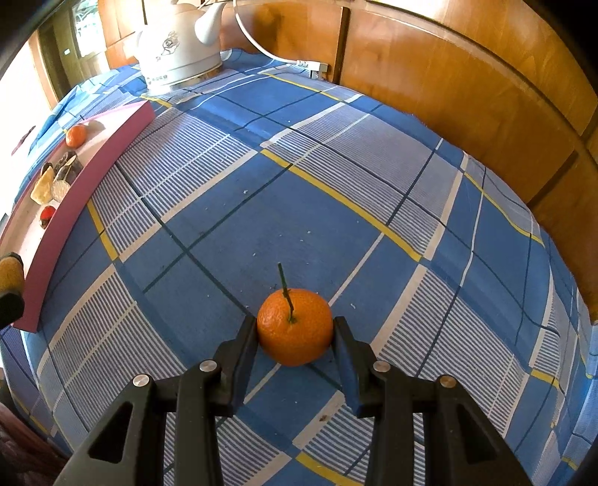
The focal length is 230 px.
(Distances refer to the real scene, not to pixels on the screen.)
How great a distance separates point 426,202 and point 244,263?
0.540 ft

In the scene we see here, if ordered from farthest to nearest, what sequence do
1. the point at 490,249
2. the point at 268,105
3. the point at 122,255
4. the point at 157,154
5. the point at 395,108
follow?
the point at 395,108 → the point at 268,105 → the point at 157,154 → the point at 490,249 → the point at 122,255

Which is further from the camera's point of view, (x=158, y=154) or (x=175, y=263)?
(x=158, y=154)

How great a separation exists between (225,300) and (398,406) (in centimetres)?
11.1

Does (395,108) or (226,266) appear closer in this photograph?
(226,266)

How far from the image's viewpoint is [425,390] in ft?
0.21

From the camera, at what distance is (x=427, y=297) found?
143 mm

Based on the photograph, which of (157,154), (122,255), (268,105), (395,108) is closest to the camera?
(122,255)

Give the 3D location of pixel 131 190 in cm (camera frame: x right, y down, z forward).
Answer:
(-14.9, -6.4, 16.5)

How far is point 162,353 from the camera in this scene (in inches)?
4.56

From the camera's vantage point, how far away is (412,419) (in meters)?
0.05

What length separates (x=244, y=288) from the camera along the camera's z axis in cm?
13.9

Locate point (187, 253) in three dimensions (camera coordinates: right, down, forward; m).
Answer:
(-0.073, -0.005, 0.146)

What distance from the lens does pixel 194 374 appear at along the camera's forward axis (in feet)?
0.23

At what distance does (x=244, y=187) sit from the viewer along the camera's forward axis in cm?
17.4

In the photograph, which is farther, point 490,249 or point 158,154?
point 158,154

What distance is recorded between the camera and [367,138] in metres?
0.21

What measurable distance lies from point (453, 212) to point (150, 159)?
0.30 m

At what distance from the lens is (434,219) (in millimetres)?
171

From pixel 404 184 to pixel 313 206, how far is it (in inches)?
3.72

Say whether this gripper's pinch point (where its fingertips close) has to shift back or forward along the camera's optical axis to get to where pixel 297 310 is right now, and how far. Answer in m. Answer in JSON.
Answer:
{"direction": "back", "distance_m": 0.025}

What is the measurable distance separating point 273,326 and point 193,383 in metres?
0.05

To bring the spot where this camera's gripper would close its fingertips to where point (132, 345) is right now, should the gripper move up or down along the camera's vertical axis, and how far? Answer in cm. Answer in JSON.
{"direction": "down", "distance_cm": 1.8}

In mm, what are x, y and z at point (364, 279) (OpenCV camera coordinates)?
(47, 12, 146)

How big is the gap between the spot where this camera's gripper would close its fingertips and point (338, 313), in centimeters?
2.7

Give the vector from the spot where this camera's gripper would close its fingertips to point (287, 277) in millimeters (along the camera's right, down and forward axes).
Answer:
(-5, -26, 15)

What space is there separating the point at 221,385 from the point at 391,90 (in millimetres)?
399
